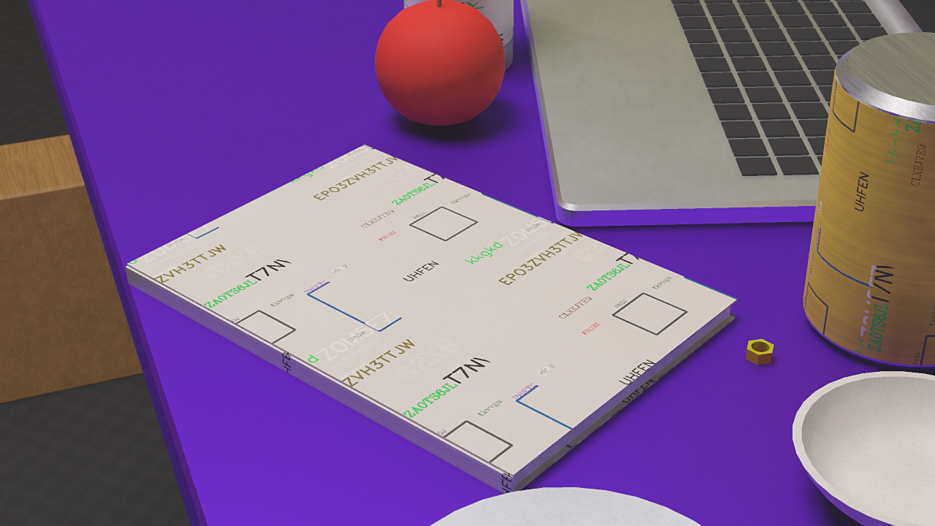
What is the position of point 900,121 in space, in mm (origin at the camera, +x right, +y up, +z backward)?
(149, 49, -495)

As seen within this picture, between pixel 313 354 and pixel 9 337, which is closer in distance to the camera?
pixel 313 354

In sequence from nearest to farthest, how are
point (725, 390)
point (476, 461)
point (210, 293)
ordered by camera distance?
1. point (476, 461)
2. point (725, 390)
3. point (210, 293)

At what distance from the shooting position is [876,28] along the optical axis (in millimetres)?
796

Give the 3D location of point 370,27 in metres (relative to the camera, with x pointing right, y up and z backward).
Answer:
(-0.056, 0.137, -0.836)

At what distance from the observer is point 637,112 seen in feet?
2.332

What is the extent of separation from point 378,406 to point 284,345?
0.052 metres

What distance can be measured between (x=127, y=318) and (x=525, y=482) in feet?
0.720

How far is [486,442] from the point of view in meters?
0.498

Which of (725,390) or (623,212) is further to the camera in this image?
(623,212)

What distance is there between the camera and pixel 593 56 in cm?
76.9

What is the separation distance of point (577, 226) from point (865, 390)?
17.0 centimetres

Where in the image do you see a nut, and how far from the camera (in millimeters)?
[760, 351], 558 millimeters

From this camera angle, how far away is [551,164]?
66.8 cm

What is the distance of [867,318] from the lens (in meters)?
0.538

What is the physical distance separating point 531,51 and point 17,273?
4.327ft

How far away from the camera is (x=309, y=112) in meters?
0.741

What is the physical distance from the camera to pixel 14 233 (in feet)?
6.223
